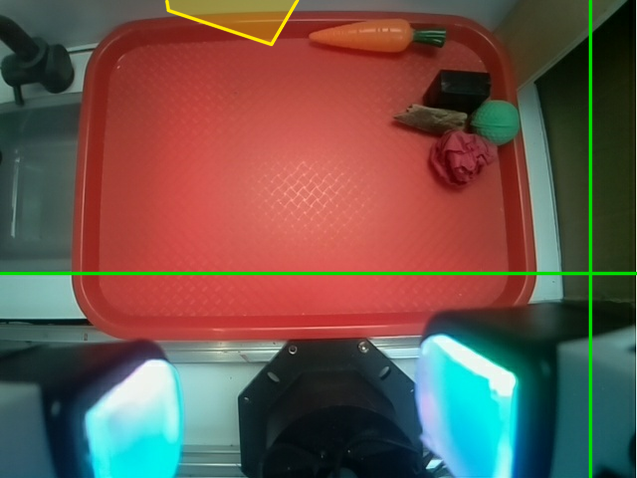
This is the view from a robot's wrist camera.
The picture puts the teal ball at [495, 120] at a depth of 276 mm.
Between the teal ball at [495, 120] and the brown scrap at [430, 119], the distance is 55 mm.
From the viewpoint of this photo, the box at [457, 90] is 273 mm away.
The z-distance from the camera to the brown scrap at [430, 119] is 295 mm.
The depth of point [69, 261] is 300 mm.
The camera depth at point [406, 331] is 283 mm.
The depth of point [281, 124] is 311 mm.
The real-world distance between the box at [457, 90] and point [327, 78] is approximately 120 mm.
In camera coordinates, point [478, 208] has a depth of 306 mm.
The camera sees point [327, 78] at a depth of 316 mm.
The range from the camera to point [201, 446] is 287 mm.
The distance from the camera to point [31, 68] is 283 mm.
